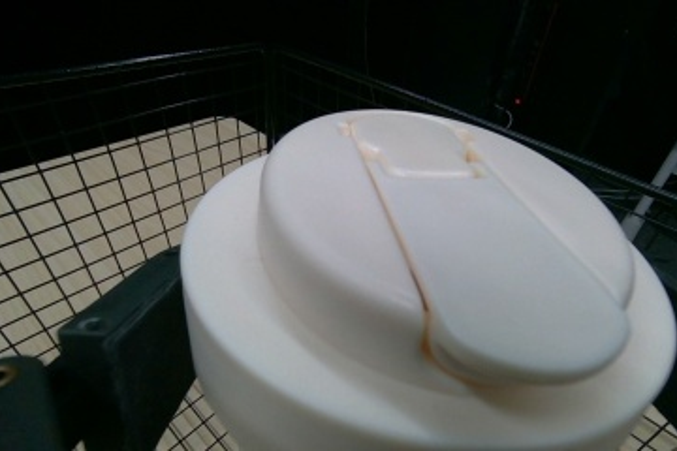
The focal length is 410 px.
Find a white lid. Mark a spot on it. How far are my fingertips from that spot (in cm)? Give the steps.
Where the fingertips would meet: pixel (396, 257), depth ≈ 11.2 cm
White lid: pixel (442, 273), depth ≈ 5.8 cm
Ahead = object depth - fingertip depth = 5.8 - 11.2 = -5.4 cm
Right of the fingertips ≈ 0.2 cm
Down from the fingertips ≈ -0.2 cm
Distance = √(ahead² + right² + down²) = √((-5.4)² + 0.2² + (-0.2)²) = 5.4 cm
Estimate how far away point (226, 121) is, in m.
0.505
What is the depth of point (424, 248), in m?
0.061
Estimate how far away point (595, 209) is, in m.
0.077
